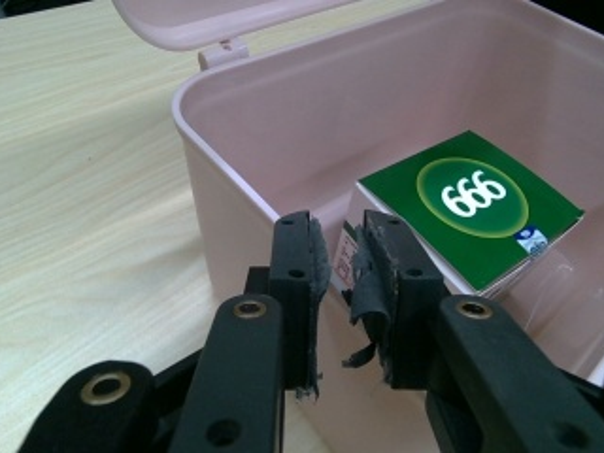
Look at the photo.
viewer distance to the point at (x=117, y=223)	0.266 metres
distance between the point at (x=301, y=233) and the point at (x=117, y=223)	0.209 metres
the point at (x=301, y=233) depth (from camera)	0.094 metres
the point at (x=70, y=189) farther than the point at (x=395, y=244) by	0.192 metres
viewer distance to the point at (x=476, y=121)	0.277 metres
